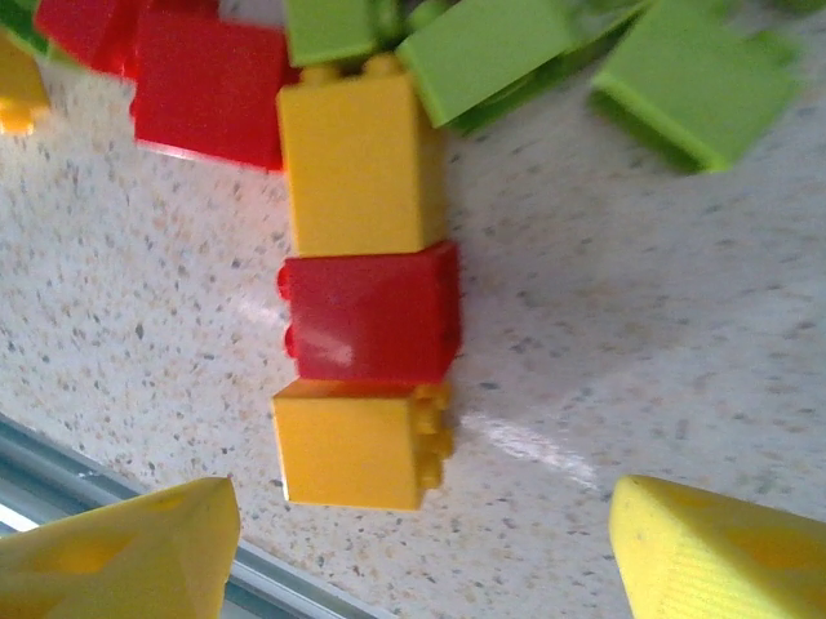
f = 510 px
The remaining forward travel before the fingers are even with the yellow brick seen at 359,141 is 2 inches.
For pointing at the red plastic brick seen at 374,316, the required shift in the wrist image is up.
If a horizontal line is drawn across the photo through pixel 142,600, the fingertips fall above it.
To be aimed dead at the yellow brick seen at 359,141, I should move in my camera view up.
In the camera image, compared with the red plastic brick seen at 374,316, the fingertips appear lower.
